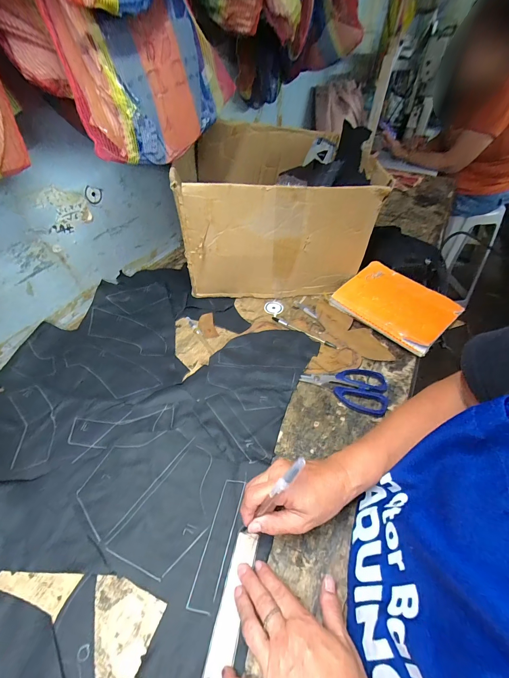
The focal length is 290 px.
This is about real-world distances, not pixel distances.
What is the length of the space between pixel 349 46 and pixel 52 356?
2.976 ft

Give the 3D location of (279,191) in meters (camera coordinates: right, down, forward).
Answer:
(0.038, -0.227, 0.447)

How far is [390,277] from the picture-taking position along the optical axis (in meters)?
0.598

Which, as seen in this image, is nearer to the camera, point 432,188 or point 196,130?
point 196,130

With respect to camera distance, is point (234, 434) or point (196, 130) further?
point (196, 130)

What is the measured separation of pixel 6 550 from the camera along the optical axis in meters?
0.323

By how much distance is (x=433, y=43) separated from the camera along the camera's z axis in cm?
116.2

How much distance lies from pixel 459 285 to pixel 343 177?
1.712 meters

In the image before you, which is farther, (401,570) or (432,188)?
(432,188)

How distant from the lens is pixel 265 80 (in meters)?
0.737

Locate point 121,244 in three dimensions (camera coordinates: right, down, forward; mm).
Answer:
(-291, -208, 637)

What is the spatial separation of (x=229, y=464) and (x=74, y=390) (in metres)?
0.277

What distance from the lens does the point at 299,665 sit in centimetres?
22.6

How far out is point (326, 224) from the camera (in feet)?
1.639

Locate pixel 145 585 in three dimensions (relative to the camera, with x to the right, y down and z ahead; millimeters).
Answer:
(-112, 253, 300)

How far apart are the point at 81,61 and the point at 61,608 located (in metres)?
0.581

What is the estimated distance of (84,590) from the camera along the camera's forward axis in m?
0.298

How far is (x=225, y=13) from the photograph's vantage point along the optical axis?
19.12 inches

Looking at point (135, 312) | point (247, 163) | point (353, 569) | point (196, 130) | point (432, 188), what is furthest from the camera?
point (432, 188)

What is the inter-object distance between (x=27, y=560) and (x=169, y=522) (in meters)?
0.152

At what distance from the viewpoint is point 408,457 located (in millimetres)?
291

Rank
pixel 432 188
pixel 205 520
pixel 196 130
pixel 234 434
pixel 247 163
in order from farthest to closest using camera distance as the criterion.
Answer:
pixel 432 188
pixel 247 163
pixel 196 130
pixel 234 434
pixel 205 520

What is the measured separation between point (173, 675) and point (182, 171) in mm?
811
